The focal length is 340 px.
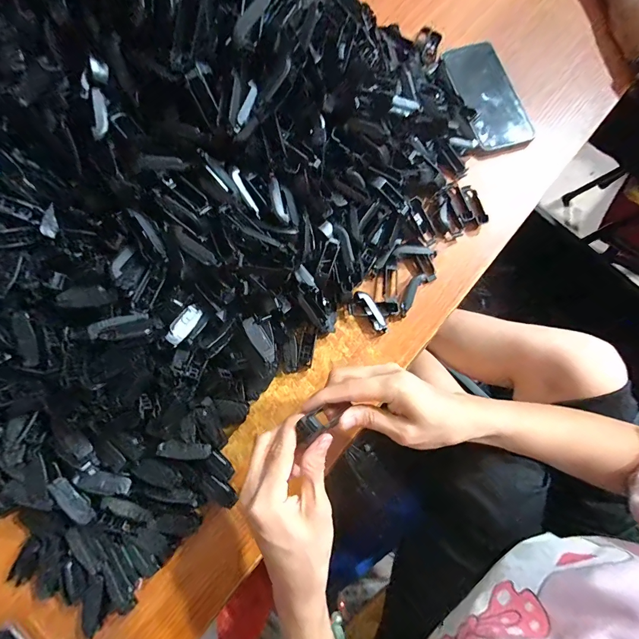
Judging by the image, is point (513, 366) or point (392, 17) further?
point (392, 17)

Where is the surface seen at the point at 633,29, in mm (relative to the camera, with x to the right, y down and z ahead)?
(416, -383, 451)

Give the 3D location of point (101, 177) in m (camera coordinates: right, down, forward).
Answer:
(-0.208, -0.136, 0.326)

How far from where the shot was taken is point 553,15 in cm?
48.4

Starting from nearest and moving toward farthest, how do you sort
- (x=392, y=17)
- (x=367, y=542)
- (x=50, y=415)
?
(x=50, y=415) → (x=392, y=17) → (x=367, y=542)

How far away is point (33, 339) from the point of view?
302 millimetres

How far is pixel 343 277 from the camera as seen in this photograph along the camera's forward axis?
0.369 m

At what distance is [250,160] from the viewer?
12.95 inches

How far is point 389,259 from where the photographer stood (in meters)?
0.400

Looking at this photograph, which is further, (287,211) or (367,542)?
(367,542)

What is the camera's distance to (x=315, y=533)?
0.239 meters

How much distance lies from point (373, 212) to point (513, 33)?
0.392 metres

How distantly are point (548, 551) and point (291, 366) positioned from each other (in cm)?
26.5

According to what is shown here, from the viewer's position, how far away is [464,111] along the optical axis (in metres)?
0.430

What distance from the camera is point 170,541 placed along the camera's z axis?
0.325 m

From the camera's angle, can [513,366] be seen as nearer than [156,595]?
No

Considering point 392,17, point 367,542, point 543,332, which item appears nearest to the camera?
point 543,332

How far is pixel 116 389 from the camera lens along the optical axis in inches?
12.03

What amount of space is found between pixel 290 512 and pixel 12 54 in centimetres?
47.0

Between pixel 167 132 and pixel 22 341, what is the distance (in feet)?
0.742

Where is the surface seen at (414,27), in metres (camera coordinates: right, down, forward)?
(0.137, -0.421, 0.491)

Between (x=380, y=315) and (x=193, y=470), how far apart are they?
0.247m

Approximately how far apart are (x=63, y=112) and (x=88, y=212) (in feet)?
0.311
